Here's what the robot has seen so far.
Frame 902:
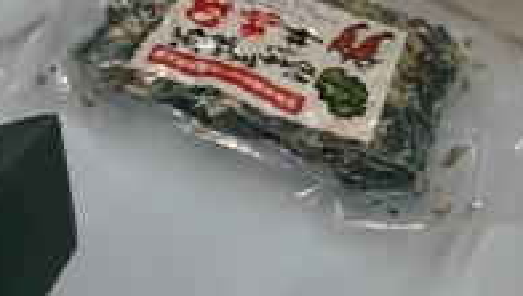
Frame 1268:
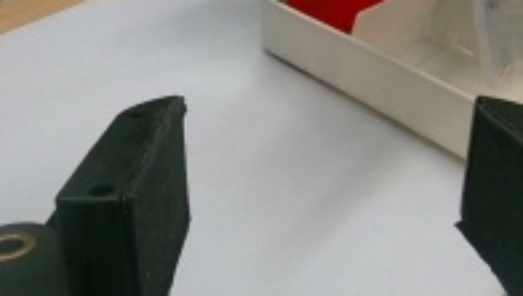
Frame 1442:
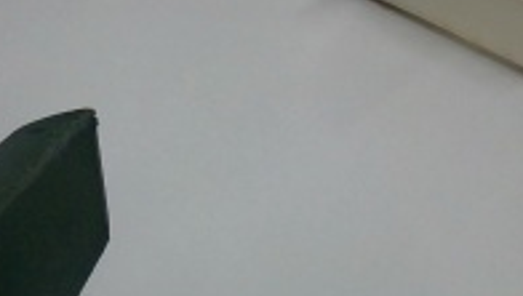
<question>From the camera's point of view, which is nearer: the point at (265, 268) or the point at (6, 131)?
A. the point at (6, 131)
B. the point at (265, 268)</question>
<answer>B</answer>
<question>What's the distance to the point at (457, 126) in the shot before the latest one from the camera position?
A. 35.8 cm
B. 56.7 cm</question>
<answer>A</answer>
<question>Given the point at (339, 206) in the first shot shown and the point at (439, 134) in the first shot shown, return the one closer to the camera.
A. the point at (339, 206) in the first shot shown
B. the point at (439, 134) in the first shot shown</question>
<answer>A</answer>
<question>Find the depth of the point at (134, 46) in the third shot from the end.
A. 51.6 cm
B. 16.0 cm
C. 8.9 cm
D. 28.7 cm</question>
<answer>D</answer>
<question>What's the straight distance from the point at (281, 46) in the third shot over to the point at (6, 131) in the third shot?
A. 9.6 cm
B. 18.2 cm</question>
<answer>B</answer>
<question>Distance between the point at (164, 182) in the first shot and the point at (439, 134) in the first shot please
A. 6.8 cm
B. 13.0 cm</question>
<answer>B</answer>
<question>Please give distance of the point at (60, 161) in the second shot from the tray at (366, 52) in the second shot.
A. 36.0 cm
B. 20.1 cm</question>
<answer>B</answer>
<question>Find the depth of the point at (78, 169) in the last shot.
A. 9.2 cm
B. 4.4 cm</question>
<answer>A</answer>
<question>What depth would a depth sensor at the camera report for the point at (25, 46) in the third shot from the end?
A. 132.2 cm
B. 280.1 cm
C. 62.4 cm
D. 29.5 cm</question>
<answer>D</answer>
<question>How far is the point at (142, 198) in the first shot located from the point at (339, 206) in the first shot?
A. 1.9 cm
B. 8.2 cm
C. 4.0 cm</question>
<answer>B</answer>
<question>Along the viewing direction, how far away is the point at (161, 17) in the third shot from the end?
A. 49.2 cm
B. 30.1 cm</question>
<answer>B</answer>
